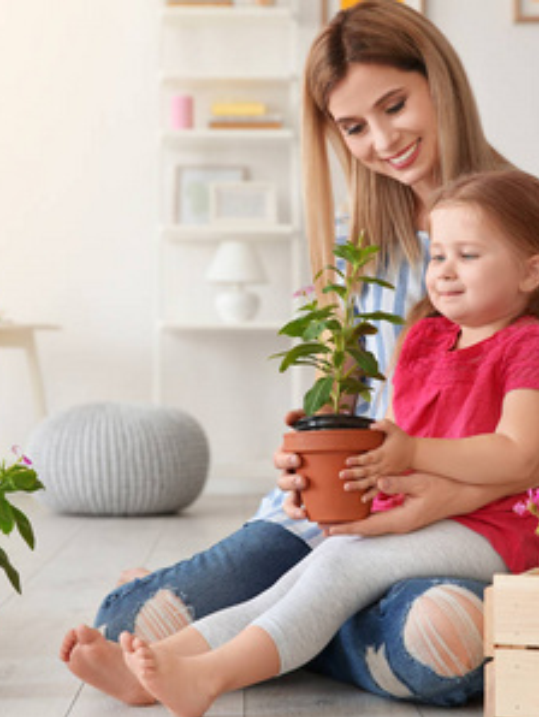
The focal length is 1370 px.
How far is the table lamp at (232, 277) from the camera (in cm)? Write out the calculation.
Opposite edges: (235, 239), (235, 324)
True size ≈ 30.0 cm
Size in pixels = 324 − 239 = 85 px
Depth = focal length × true size ÷ size in pixels = 1370 × 30.0 ÷ 85 = 483.5 cm
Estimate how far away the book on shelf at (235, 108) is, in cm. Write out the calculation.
Opposite edges: (210, 108), (267, 108)
True size ≈ 20.8 cm
Size in pixels = 267 − 210 = 57 px
Depth = focal length × true size ÷ size in pixels = 1370 × 20.8 ÷ 57 = 499.9 cm
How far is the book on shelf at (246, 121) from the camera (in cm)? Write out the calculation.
Opposite edges: (208, 121), (282, 121)
True size ≈ 26.8 cm
Size in pixels = 282 − 208 = 74 px
Depth = focal length × true size ÷ size in pixels = 1370 × 26.8 ÷ 74 = 496.2 cm
